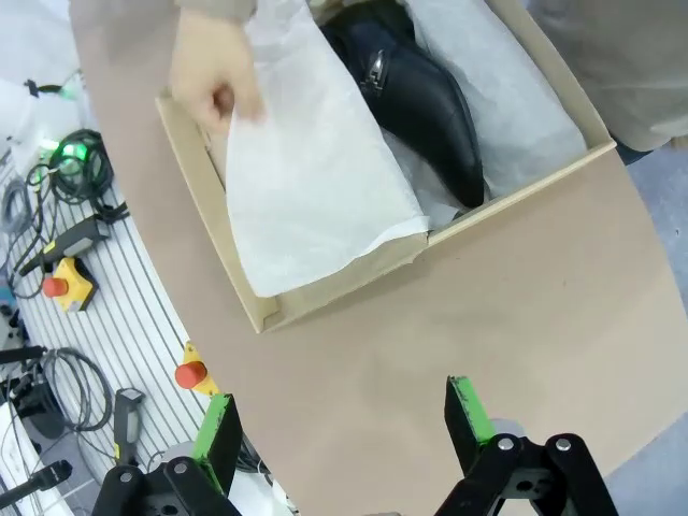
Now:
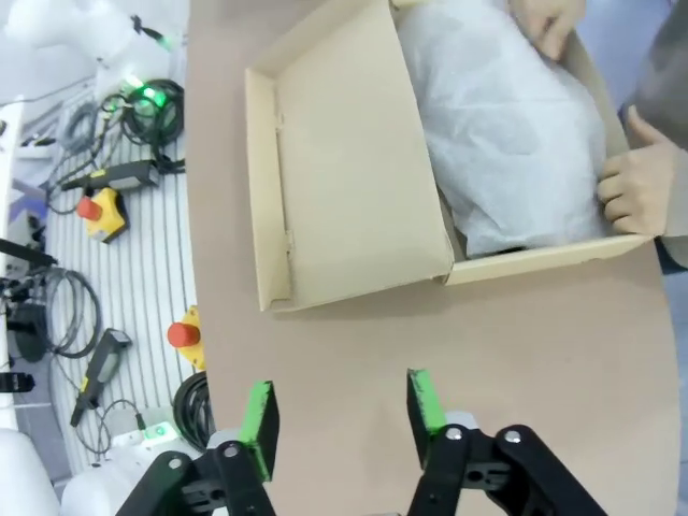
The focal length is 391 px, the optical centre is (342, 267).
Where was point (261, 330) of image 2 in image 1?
[263, 348]
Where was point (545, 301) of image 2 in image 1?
[524, 232]
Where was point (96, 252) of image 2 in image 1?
[77, 322]
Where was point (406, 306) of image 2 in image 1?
[393, 280]
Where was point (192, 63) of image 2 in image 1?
[100, 108]
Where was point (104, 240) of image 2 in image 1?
[80, 308]
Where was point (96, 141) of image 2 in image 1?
[35, 216]
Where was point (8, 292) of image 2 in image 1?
[11, 394]
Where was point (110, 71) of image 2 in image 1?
[23, 144]
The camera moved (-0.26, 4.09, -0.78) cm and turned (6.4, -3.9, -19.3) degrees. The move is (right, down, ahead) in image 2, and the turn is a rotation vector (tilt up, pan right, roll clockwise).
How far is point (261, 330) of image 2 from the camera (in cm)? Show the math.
Same point in image 1: (263, 348)
Lens distortion: small
With the camera's turn undone = (263, 348) rotated by (-6.4, 3.9, 19.3) degrees = (258, 366)
Parallax in y = 366 - 330 = 36 px
Pixels from centre = 366 - 267 = 99 px
Depth = (focal length · move down - pixels from centre · move ahead) / parallax = (391 · 4.09 - 99 · (-0.78)) / 36 = (1599.19 - (-77.22)) / 36 = 1676.41 / 36 = 46.6 cm
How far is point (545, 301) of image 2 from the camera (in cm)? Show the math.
Same point in image 1: (524, 232)
Lens distortion: too large to triangulate
Depth by eye ≈ 40.2 cm
